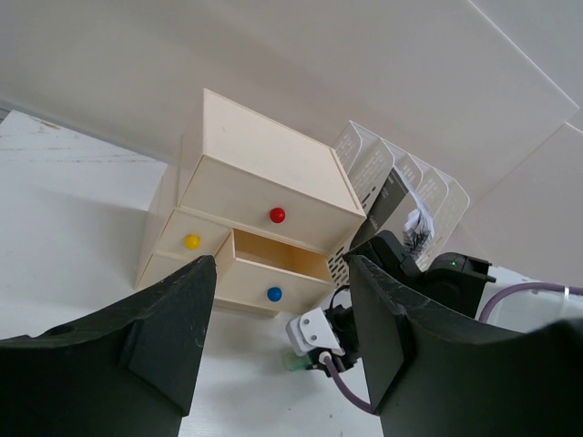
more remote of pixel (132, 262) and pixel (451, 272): pixel (132, 262)
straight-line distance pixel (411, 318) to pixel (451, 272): 34.3 cm
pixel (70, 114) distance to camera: 65.0 cm
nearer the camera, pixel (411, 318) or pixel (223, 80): pixel (411, 318)
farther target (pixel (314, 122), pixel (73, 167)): pixel (314, 122)
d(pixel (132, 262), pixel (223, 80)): 37.3 cm
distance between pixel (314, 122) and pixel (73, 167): 46.3 cm
